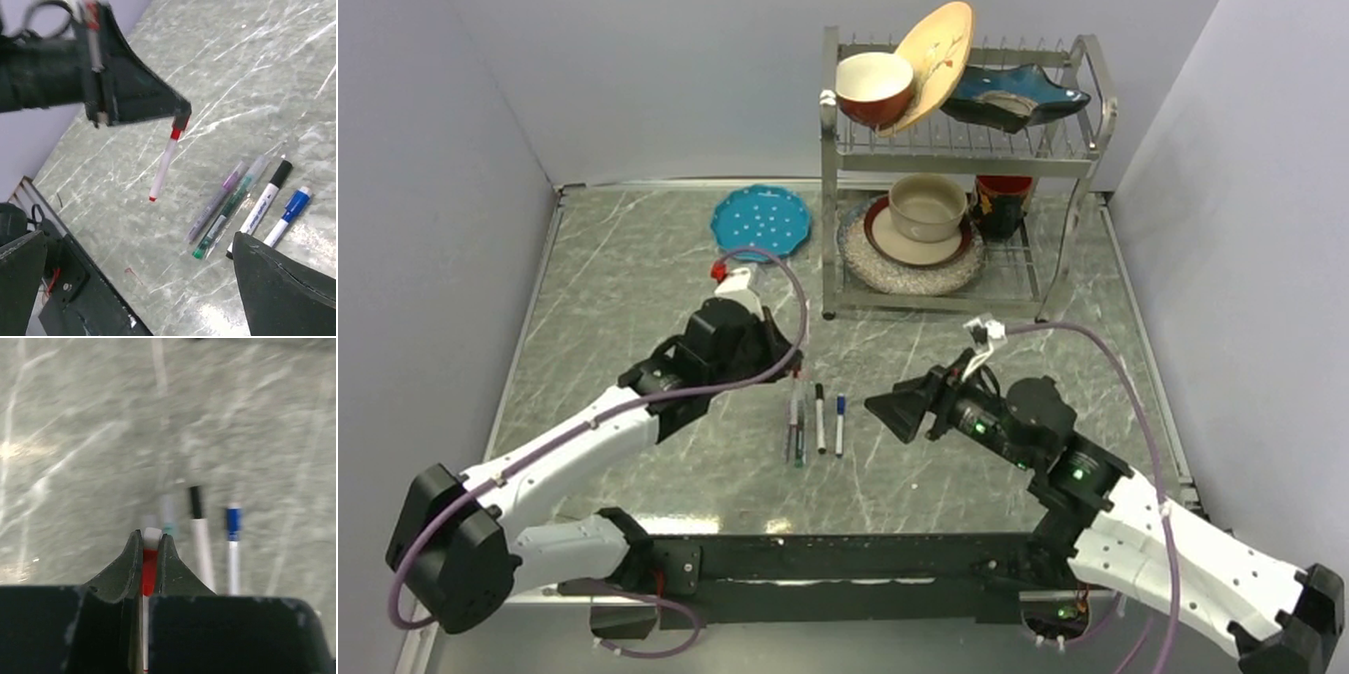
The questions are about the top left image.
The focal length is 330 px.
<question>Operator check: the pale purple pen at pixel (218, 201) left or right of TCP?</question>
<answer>right</answer>
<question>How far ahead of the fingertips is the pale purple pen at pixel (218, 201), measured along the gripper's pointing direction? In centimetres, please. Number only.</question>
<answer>17.1</answer>
